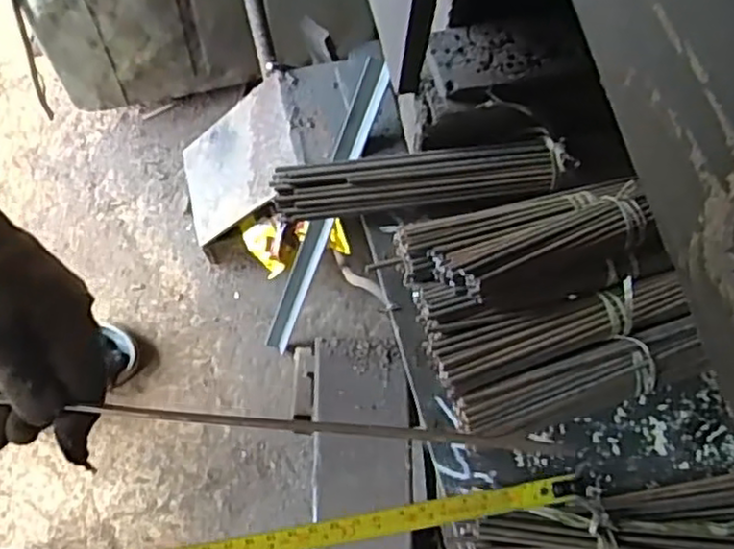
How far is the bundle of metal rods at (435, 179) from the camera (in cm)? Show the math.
Edge pixels: (273, 198), (565, 165)
Physical size ≈ 27.2 cm
Apparent size = √((565 - 273)² + (198 - 165)²) = 294 px
Focal length ≈ 690 px
Depth = focal length × physical size / apparent size = 690 × 27.2 / 294 = 63.8 cm
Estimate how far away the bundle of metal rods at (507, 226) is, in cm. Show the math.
Edge pixels: (401, 264), (650, 211)
Physical size ≈ 22.4 cm
Apparent size = √((650 - 401)² + (264 - 211)²) = 255 px
Depth = focal length × physical size / apparent size = 690 × 22.4 / 255 = 60.6 cm
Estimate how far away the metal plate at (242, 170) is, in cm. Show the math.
Edge pixels: (288, 73), (199, 245)
Physical size ≈ 26.2 cm
Apparent size = √((288 - 199)² + (245 - 73)²) = 194 px
Depth = focal length × physical size / apparent size = 690 × 26.2 / 194 = 93.2 cm
